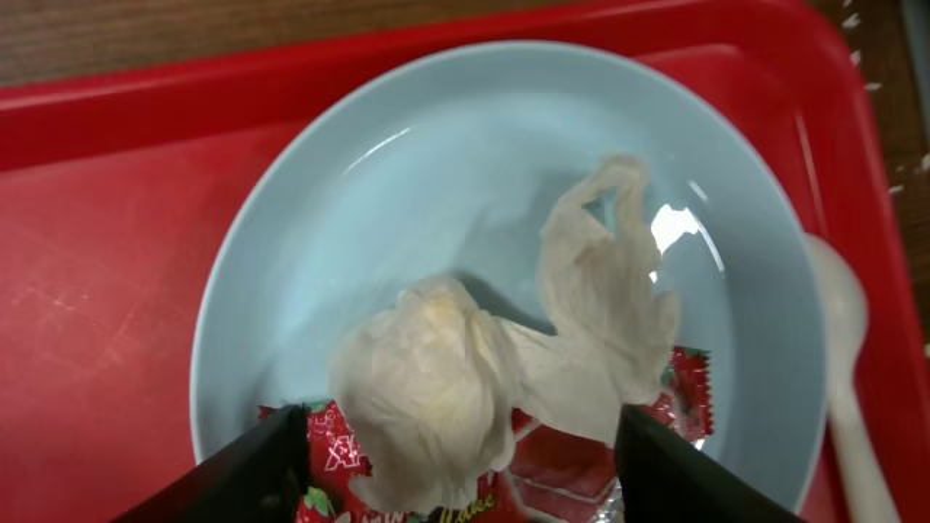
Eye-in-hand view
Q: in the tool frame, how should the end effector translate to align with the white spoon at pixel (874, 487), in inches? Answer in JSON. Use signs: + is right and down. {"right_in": 6.0, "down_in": 3.1}
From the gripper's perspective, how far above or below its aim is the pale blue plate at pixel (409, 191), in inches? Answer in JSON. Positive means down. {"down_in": -1.2}
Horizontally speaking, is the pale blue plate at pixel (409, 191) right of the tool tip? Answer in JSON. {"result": false}
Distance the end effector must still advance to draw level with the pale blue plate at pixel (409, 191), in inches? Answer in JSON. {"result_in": 2.6}
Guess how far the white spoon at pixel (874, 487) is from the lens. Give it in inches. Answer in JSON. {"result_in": 6.8}
